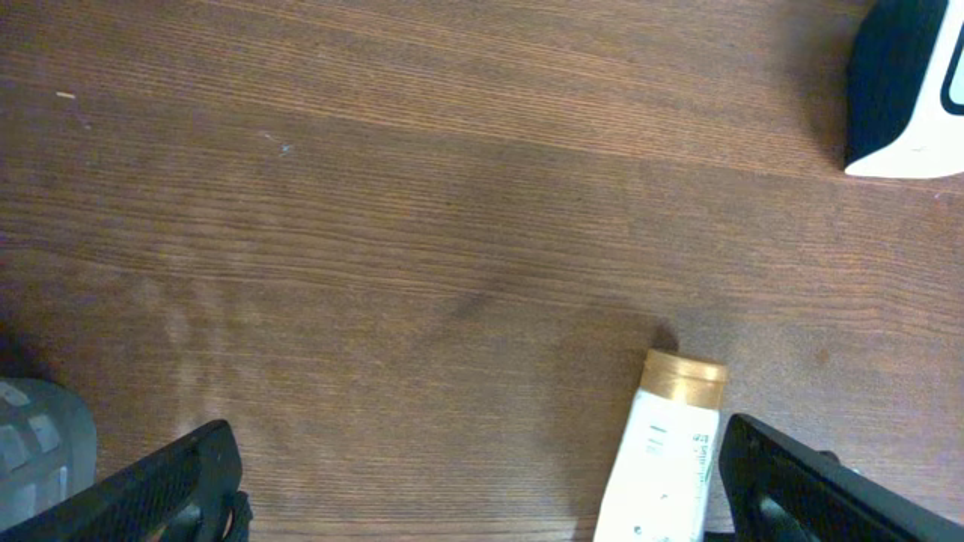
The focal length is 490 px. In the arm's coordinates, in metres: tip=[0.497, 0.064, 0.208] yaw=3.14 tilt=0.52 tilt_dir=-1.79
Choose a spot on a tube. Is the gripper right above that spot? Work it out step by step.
Tube: at (660, 467)
Going straight down, the gripper lands at: (440, 342)
Offset right in the picture: about 0.129 m
Offset up in the picture: about -0.071 m
Picture right, in the arm's axes = (cos(yaw), sin(yaw)) = (cos(3.14), sin(3.14)) = (-1.000, 0.002)
Picture up, in the arm's axes = (-sin(yaw), cos(yaw)) = (-0.002, -1.000)
Move = offset right * picture right + offset up * picture up = 0.129 * (-1.000, 0.002) + (-0.071) * (-0.002, -1.000) = (-0.129, 0.071) m
Goal = tip + move = (0.497, 0.064) + (-0.129, 0.071) = (0.368, 0.135) m
Distance to move = sqrt((-0.129)^2 + 0.071^2) = 0.147 m
Lined up (within 0.02 m)? 0.147 >= 0.02, so no
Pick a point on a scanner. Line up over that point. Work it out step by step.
Scanner: at (904, 83)
Going straight down, the gripper lands at: (440, 342)
Offset right in the picture: about 0.280 m
Offset up in the picture: about 0.161 m
Picture right, in the arm's axes = (cos(yaw), sin(yaw)) = (cos(3.14), sin(3.14)) = (-1.000, 0.002)
Picture up, in the arm's axes = (-sin(yaw), cos(yaw)) = (-0.002, -1.000)
Move = offset right * picture right + offset up * picture up = 0.280 * (-1.000, 0.002) + 0.161 * (-0.002, -1.000) = (-0.280, -0.160) m
Goal = tip + move = (0.497, 0.064) + (-0.280, -0.160) = (0.217, -0.096) m
Distance to move = sqrt((-0.280)^2 + (-0.160)^2) = 0.322 m
Lined up to begin with (within 0.02 m)? 0.322 >= 0.02, so no
